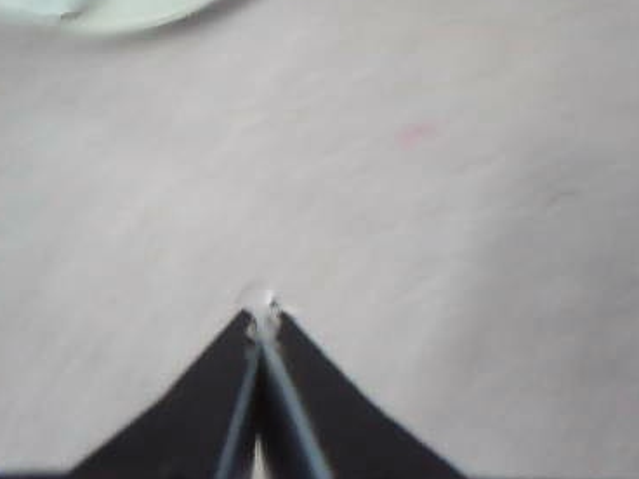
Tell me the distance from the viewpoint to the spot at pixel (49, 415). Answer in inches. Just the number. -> 15.0
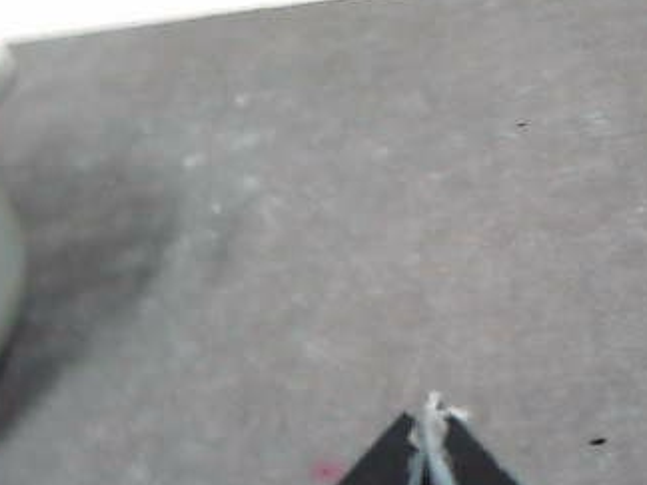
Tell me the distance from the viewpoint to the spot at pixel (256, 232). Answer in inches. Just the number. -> 17.4
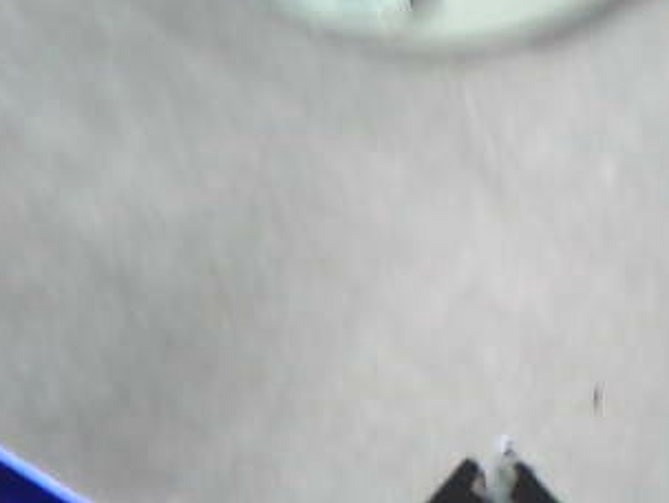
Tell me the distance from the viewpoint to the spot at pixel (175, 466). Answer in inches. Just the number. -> 15.3
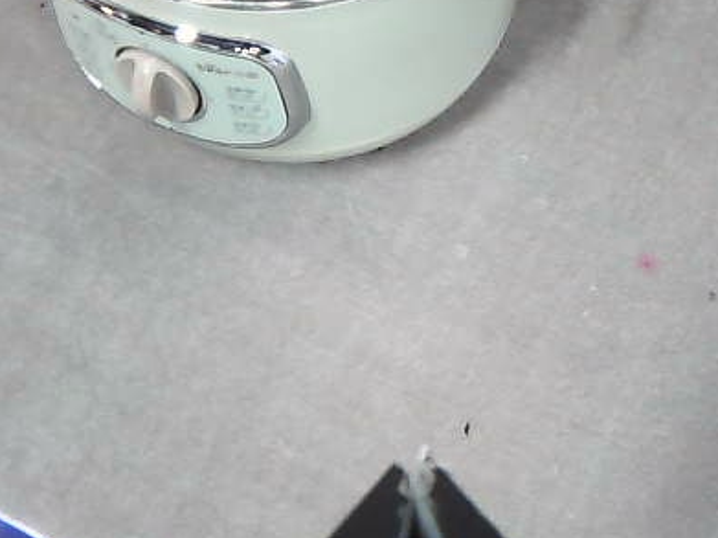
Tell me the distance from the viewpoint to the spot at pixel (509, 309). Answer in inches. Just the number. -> 16.8
